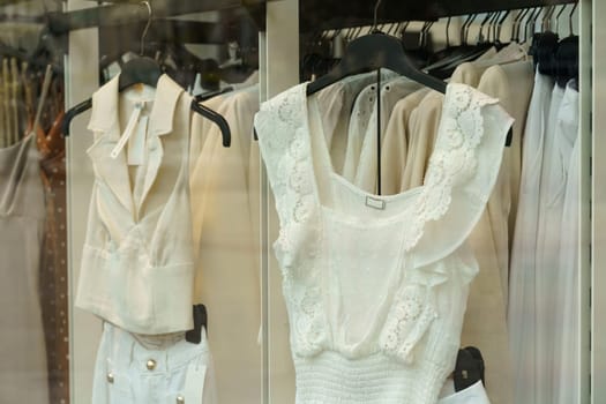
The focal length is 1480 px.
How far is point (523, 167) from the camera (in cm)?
237.7
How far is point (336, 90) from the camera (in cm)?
246.5
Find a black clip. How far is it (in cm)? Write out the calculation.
Position in the image: (469, 368)
Endpoints: (463, 389), (473, 346)
Span in the image = √((473 - 463)² + (389 - 346)²) = 44 px
Physical span ≈ 6.9 cm
Distance = focal length · physical span / span in the image = 1480 · 6.9 / 44 = 232.1 cm
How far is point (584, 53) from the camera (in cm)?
229.3
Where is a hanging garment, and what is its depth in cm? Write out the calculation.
Position in the image: (139, 211)
Endpoints: (139, 331), (143, 94)
Span in the image = √((143 - 139)² + (331 - 94)²) = 237 px
Physical span ≈ 42.3 cm
Distance = focal length · physical span / span in the image = 1480 · 42.3 / 237 = 264.2 cm
